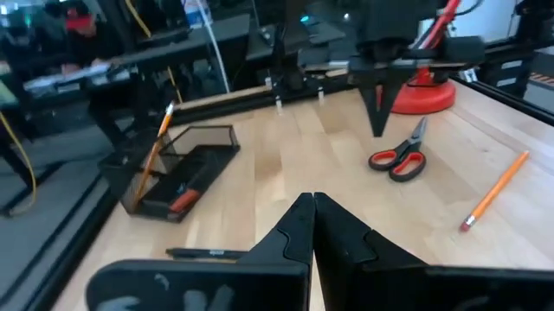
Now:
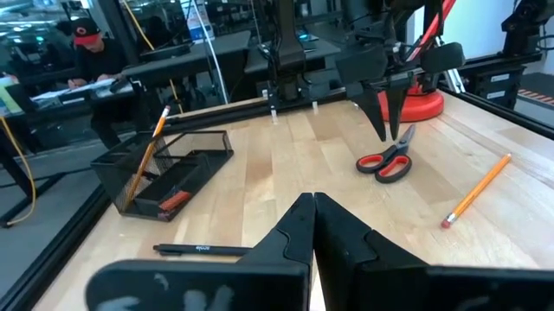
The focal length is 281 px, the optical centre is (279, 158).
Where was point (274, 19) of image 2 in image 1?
[277, 4]
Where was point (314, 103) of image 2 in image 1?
[320, 93]
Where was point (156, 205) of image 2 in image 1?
[165, 206]
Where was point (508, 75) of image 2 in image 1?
[520, 62]
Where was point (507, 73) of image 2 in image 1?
[519, 60]
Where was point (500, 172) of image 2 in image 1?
[518, 170]
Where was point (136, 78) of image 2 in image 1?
[134, 66]
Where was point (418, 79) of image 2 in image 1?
[430, 68]
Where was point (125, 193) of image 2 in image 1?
[132, 194]
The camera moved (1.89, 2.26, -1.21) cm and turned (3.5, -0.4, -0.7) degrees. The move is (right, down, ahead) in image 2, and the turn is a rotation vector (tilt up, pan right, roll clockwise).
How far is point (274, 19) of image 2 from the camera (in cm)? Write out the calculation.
Same point in image 1: (277, 4)
Lens distortion: small
With the camera's turn undone = (277, 4) rotated by (-3.5, 0.4, 0.7) degrees = (281, 26)
Shift in x = 281 - 274 = 7 px, too small to triangulate
Depth ≈ 61.3 cm
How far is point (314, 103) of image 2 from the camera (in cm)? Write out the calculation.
Same point in image 1: (320, 93)
Lens distortion: small
With the camera's turn undone = (320, 93) rotated by (-3.5, 0.4, 0.7) degrees = (322, 111)
Shift in x = 322 - 314 = 8 px, too small to triangulate
Depth ≈ 70.6 cm
